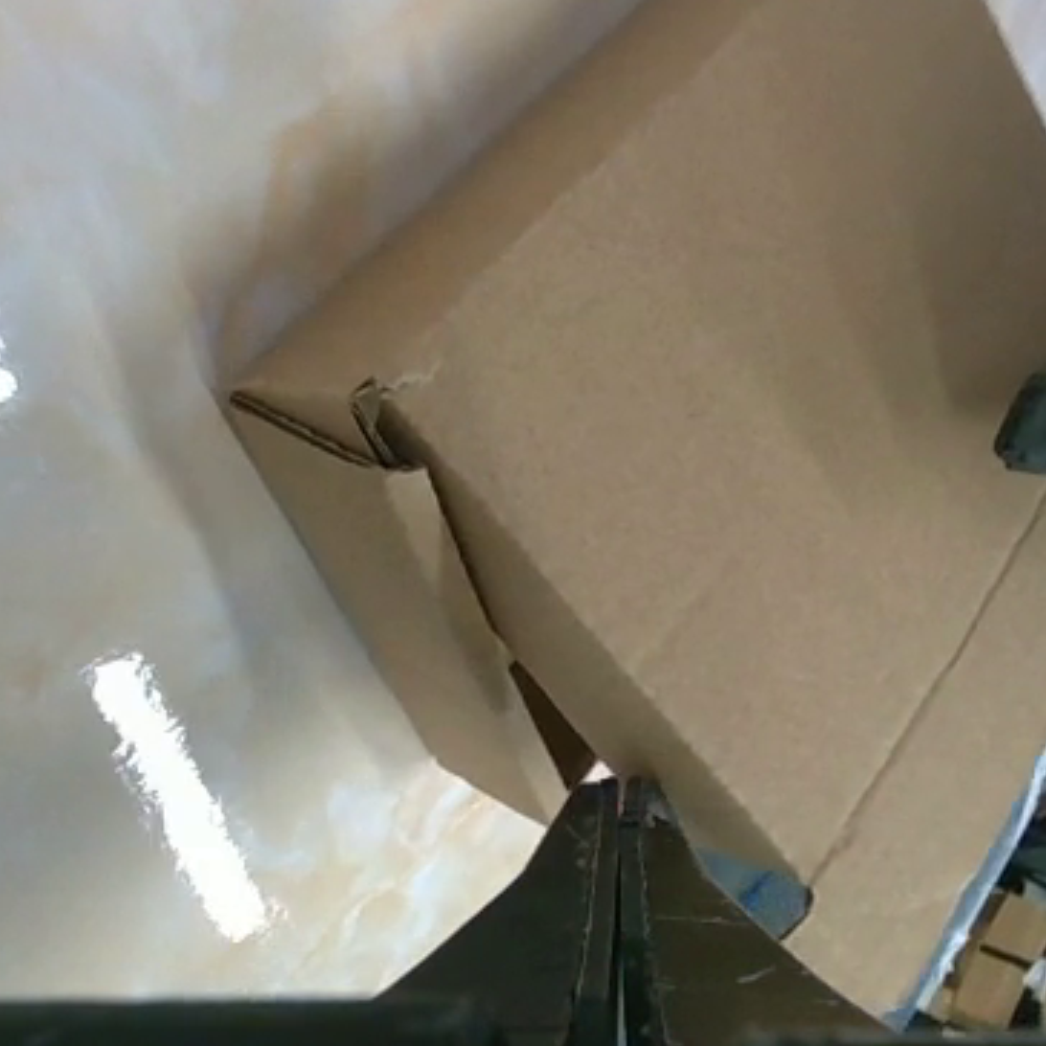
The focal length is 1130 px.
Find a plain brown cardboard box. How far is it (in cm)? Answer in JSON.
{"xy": [696, 354], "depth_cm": 13.0}
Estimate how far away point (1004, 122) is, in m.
0.168
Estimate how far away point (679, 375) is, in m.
0.128
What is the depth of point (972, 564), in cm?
16.4
